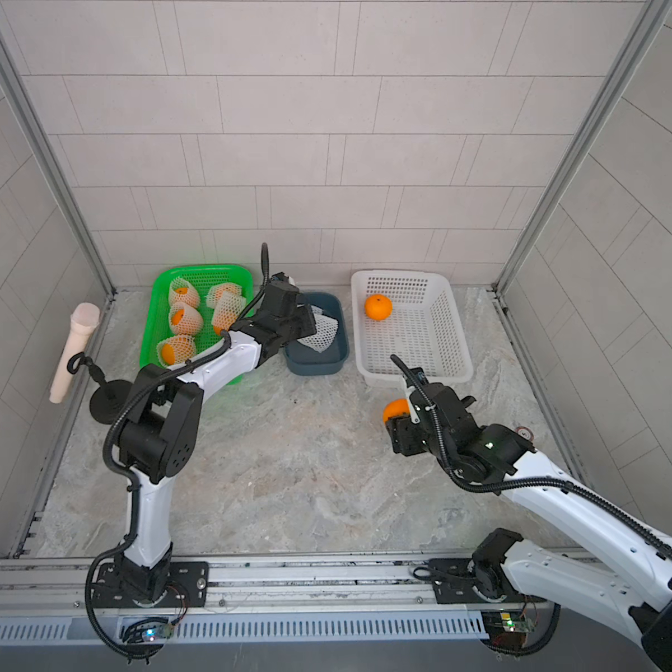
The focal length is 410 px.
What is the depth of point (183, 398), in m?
0.52
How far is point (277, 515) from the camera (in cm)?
82.2
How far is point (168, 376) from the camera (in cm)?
55.5
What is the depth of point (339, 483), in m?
0.87
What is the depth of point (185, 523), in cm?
81.1
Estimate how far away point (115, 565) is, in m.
0.64
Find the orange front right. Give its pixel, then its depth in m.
(378, 307), 1.122 m
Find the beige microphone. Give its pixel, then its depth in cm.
(84, 316), 76.3 cm
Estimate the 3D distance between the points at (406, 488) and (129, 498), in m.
0.56
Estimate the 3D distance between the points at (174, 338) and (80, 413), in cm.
27.2
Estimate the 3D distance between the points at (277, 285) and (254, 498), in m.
0.44
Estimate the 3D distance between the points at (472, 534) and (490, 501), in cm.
8.1
